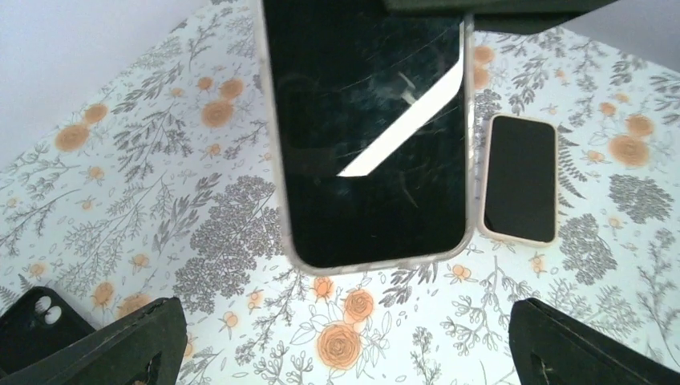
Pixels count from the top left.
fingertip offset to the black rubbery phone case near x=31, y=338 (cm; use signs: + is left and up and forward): [29.7, -19.2, 16.0]
